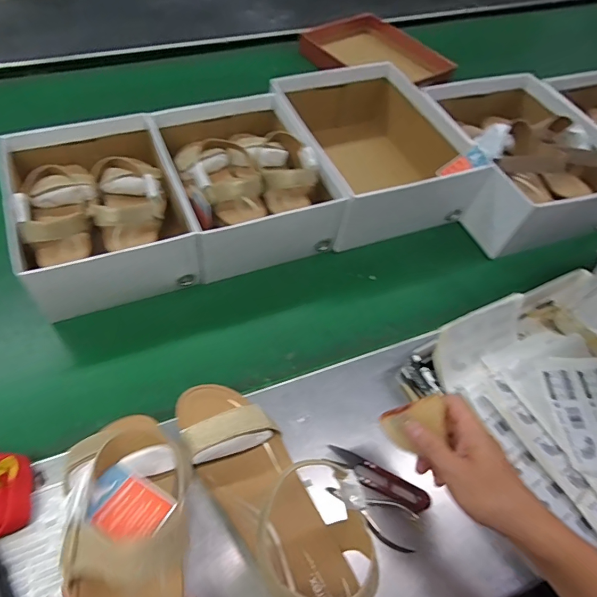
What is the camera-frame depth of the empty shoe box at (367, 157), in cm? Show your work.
Opposite edges: (355, 65), (419, 231)
True size parallel to the image plane: about 29.8 cm
Size in pixels = sqrt((419 - 355)^2 + (231 - 65)^2) = 178 px
Focal length: about 420 px
Depth = focal length * true size / size in pixels = 420 * 29.8 / 178 = 70.3 cm
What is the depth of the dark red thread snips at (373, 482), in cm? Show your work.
Opposite edges: (328, 447), (431, 503)
True size parallel to the image plane: about 13.1 cm
Size in pixels = sqrt((431 - 328)^2 + (503 - 447)^2) = 117 px
Depth = focal length * true size / size in pixels = 420 * 13.1 / 117 = 47.0 cm
